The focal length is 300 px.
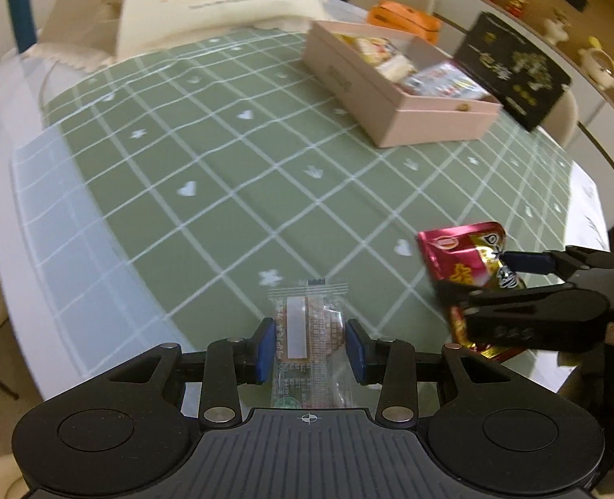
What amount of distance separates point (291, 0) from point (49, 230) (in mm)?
487

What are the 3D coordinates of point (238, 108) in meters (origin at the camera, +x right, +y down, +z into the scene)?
(-0.071, -0.147, 0.285)

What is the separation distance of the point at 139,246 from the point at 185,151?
0.326 ft

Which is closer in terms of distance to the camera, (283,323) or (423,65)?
(283,323)

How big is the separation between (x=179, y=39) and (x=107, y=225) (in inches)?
13.04

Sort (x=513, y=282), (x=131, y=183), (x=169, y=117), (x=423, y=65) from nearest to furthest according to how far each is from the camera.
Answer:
(x=513, y=282) < (x=131, y=183) < (x=169, y=117) < (x=423, y=65)

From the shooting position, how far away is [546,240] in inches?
11.49

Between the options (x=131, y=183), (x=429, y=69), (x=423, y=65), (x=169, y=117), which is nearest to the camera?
(x=131, y=183)

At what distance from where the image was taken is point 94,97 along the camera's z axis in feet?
0.873

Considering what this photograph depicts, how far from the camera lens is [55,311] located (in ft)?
0.516

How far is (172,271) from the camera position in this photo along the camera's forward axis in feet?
0.629

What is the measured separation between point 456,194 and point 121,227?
0.313m

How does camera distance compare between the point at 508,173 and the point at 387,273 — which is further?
the point at 508,173

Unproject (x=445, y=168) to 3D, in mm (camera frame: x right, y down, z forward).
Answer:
(155, -91, 305)

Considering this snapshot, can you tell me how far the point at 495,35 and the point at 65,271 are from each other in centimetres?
75.5

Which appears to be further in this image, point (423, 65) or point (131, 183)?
point (423, 65)

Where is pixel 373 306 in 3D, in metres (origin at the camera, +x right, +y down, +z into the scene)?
(0.047, 0.040, 0.207)

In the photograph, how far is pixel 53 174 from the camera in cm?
20.7

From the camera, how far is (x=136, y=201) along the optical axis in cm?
21.1

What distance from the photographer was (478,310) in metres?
0.146

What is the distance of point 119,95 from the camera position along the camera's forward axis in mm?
273

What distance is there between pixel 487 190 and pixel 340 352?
282 millimetres

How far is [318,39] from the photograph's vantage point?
314mm
